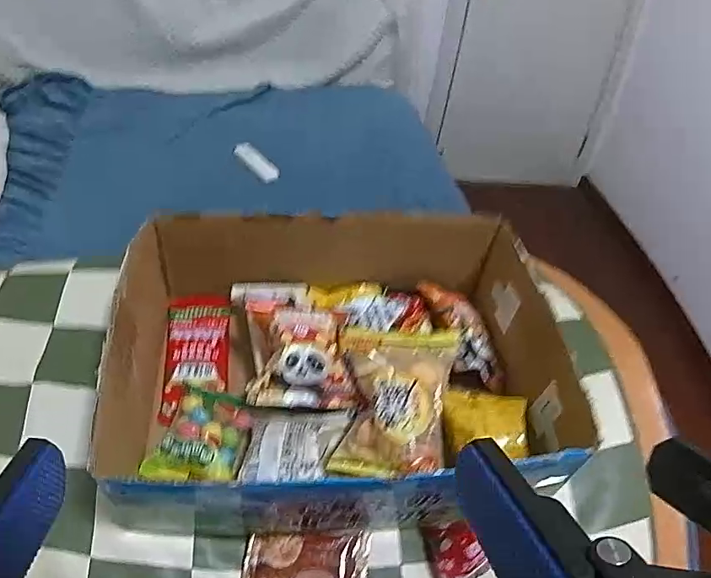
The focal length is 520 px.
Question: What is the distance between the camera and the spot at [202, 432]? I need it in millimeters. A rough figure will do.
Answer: 361

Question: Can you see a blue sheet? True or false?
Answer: true

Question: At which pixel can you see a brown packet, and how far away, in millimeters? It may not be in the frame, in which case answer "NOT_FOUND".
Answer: [305, 573], 328 millimeters

